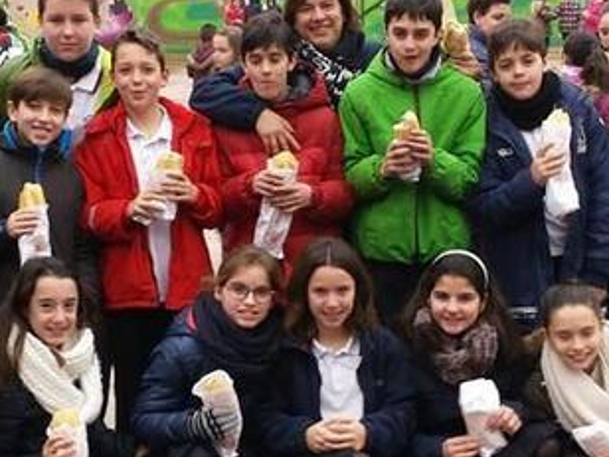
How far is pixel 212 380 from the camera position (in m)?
4.79

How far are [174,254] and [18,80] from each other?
868 millimetres

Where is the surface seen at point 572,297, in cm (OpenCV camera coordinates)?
(95, 25, 513)

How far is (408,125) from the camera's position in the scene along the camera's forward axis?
524 cm

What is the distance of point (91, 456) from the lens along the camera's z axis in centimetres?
502

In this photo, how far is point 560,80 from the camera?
5618 mm

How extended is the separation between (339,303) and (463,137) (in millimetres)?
921

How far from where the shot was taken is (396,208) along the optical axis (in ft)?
18.0

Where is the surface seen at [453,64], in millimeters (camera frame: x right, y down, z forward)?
(634, -699, 6150)

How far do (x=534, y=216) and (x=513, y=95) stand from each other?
47 centimetres

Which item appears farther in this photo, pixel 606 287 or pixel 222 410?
pixel 606 287

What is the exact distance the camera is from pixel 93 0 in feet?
18.1

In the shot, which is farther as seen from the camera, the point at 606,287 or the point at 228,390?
the point at 606,287

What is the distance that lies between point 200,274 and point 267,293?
584 millimetres

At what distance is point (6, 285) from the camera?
520cm

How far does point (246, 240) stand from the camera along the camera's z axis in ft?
18.6

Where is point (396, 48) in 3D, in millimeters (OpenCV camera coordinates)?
(342, -672, 5391)

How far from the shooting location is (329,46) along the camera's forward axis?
578cm

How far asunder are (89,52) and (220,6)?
27.6 m

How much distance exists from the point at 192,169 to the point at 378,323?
923 mm
